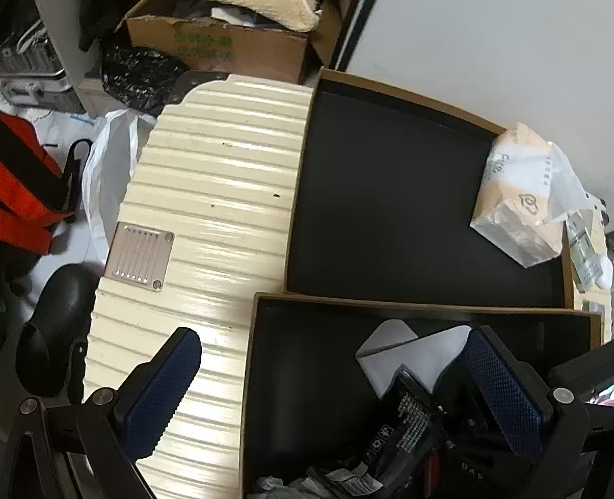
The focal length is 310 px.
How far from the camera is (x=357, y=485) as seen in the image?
16.5cm

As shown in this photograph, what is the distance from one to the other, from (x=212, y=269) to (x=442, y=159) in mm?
251

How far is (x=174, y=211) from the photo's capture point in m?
0.248

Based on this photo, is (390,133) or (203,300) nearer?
(203,300)

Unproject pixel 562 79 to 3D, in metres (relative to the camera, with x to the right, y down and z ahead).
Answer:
(0.295, -0.197, 0.230)

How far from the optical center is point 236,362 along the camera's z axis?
0.222 metres

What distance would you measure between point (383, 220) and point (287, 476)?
0.229m

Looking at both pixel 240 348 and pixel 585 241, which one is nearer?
pixel 240 348

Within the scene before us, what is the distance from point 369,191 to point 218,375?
0.656 feet

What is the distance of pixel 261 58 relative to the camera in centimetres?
42.6

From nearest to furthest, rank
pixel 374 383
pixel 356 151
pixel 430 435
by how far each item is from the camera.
pixel 430 435 → pixel 374 383 → pixel 356 151

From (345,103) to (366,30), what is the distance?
0.307 ft

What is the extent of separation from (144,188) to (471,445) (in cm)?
33.7

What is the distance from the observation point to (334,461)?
190mm

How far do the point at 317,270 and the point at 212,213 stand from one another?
3.90 inches

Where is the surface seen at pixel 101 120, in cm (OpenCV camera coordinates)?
(-46.5, -27.5, 53.9)

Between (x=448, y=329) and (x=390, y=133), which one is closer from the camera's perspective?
(x=448, y=329)

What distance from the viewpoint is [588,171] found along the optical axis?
340 mm

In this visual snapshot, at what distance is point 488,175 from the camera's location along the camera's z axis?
26.8 centimetres

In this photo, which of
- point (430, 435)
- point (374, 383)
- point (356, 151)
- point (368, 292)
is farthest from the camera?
point (356, 151)

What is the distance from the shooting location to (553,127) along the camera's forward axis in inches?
11.85

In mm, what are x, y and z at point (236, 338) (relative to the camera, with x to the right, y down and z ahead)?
(-54, 67, 227)

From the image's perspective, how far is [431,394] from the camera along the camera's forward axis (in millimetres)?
213
